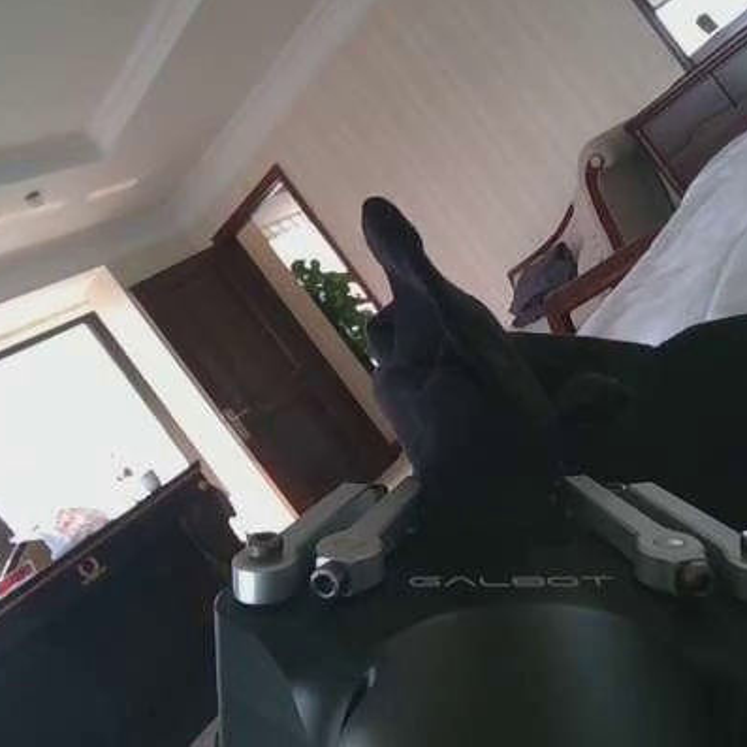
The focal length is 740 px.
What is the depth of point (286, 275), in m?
5.185
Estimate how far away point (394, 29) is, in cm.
399.0
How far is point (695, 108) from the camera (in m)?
2.933
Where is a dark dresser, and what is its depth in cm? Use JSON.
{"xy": [95, 653], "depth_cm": 258.2}
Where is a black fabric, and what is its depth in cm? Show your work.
Location: (556, 268)
Edge pixels: (514, 314), (569, 250)
Size in pixels = sqrt((569 - 514)^2 + (314 - 250)^2) = 84 px
Real size ≈ 40.8 cm
Depth = focal length * real size / size in pixels = 740 * 40.8 / 84 = 359.4 cm
